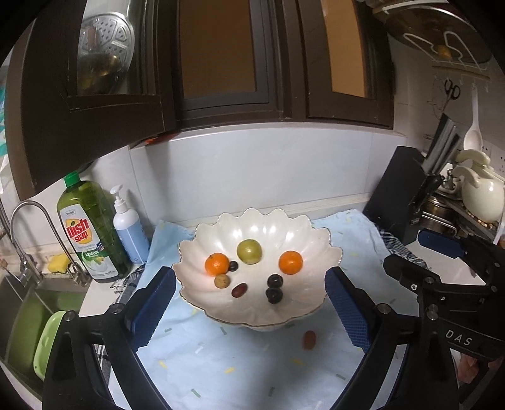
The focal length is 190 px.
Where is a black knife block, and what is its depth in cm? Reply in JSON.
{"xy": [407, 196], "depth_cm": 32.7}
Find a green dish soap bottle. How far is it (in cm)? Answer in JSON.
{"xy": [90, 233], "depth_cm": 27.7}
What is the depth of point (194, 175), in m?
0.39
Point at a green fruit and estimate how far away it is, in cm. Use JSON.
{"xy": [249, 251], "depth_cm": 35.6}
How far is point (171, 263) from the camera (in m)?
0.39
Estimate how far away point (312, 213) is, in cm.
48.3
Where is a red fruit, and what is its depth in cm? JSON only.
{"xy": [308, 340], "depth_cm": 22.6}
